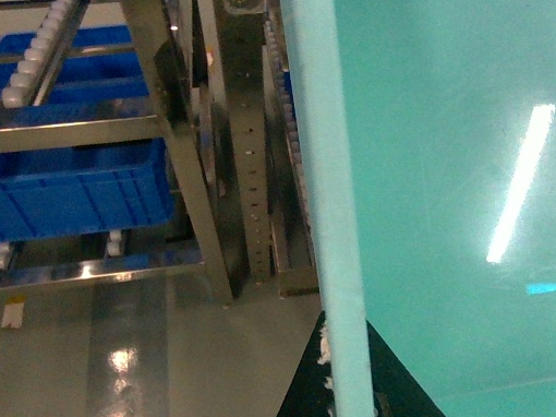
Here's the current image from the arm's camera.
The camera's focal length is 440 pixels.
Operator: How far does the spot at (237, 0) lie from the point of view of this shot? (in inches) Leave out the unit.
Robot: 14.4
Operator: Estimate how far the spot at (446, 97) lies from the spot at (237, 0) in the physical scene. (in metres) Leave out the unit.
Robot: 0.262
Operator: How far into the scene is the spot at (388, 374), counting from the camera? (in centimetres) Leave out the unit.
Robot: 7.3
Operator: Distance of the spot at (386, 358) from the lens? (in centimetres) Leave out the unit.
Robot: 7.7
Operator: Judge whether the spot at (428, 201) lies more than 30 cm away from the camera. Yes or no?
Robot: No
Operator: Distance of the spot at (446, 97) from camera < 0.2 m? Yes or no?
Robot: Yes
